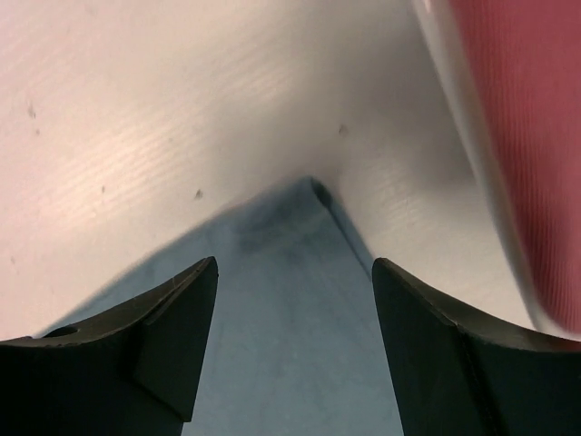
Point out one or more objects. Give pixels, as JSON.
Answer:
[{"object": "red shirt", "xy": [526, 118]}]

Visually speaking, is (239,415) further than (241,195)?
Yes

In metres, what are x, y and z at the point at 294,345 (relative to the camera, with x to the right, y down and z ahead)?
(-0.002, 0.073, 0.214)

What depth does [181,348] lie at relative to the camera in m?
0.103

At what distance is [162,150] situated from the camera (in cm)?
16.9

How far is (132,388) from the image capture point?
0.244 feet

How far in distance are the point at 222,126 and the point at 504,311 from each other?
182 millimetres

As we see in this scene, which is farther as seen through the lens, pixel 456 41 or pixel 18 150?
pixel 18 150

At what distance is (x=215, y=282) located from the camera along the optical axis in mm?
148

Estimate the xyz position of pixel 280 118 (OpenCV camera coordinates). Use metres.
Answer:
(-0.008, -0.048, 0.161)

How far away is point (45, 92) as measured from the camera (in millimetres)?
159

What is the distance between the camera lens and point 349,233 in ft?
0.603

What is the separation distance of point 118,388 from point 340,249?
0.133m

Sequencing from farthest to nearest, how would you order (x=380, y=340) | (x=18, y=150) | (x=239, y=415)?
(x=239, y=415), (x=380, y=340), (x=18, y=150)

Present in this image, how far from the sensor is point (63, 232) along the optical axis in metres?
0.188

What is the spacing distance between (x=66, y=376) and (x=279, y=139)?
0.130 meters

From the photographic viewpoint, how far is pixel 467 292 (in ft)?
0.644

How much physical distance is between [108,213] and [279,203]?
0.290ft
